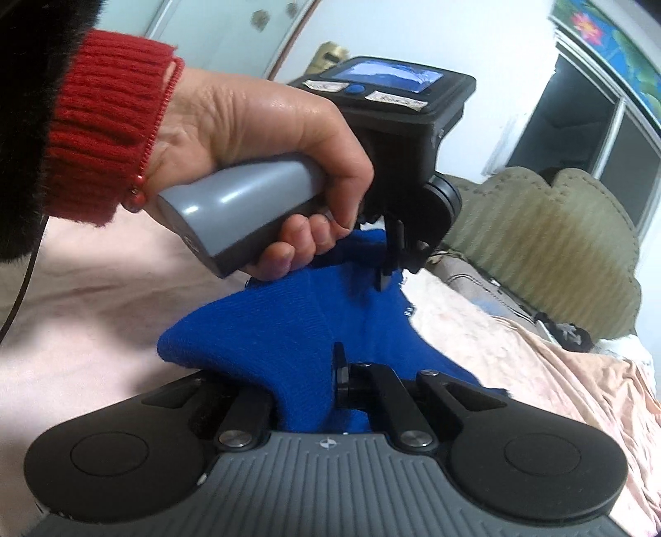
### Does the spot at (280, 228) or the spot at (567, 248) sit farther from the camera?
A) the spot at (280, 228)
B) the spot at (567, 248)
B) the spot at (567, 248)

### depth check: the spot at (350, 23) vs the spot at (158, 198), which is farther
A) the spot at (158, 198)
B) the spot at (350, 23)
B) the spot at (350, 23)

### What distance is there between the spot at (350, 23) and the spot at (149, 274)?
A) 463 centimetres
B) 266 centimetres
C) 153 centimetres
C) 153 centimetres

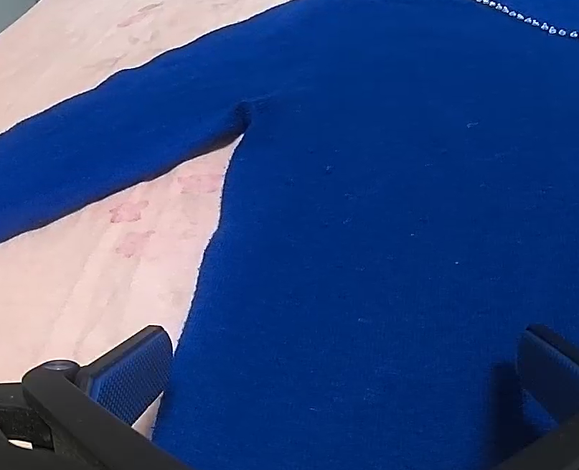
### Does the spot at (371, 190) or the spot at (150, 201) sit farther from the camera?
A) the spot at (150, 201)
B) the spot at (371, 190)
A) the spot at (150, 201)

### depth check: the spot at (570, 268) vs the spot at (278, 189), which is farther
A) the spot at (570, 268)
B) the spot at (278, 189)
B) the spot at (278, 189)

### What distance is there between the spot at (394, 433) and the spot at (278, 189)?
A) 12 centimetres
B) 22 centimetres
A) 12 centimetres

